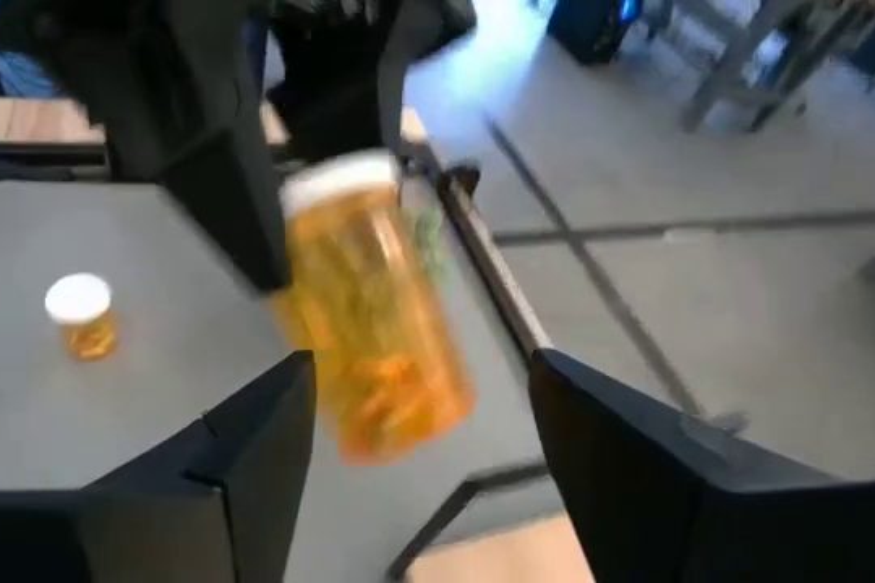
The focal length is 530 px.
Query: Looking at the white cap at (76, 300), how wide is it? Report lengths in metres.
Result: 0.047
